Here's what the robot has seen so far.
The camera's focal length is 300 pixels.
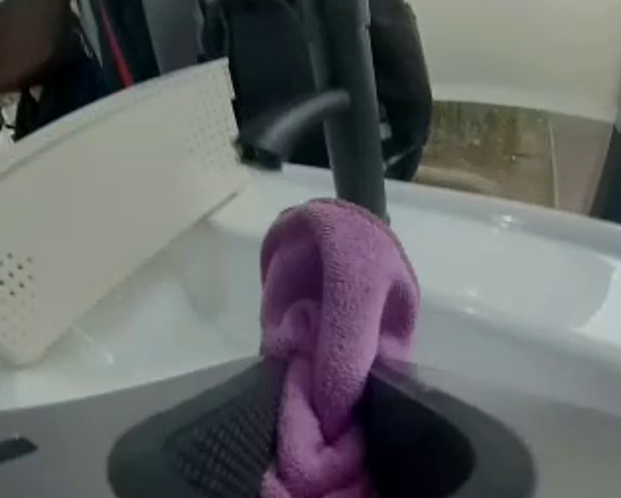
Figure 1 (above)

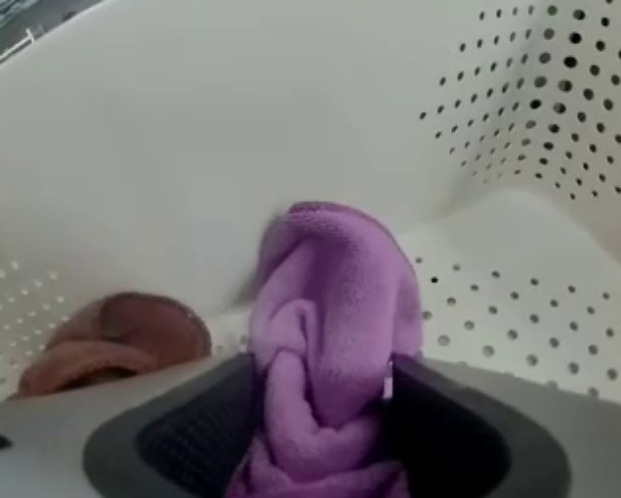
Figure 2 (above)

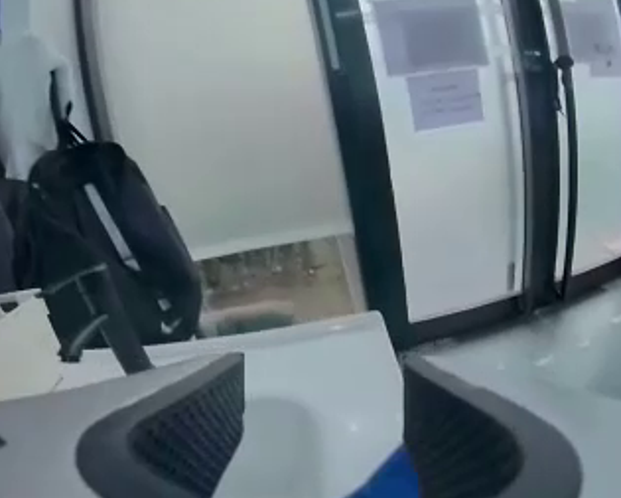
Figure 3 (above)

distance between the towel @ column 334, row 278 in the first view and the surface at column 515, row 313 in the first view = 0.13 meters
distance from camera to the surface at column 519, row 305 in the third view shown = 1.27 meters
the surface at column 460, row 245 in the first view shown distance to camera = 0.20 meters
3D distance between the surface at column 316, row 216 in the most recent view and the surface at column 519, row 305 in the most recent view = 1.07 meters
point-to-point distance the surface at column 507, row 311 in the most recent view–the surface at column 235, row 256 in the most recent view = 1.29 meters
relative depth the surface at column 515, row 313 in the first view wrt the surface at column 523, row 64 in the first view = -0.47 meters
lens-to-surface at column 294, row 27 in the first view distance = 0.35 meters
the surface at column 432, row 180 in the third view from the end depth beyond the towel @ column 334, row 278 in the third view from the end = 1.02 meters
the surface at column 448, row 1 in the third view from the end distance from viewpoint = 0.63 meters
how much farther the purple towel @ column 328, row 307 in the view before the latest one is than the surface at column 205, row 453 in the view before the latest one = 0.02 meters
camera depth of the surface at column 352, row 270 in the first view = 0.10 meters
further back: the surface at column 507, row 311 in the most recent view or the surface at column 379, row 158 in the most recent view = the surface at column 507, row 311 in the most recent view
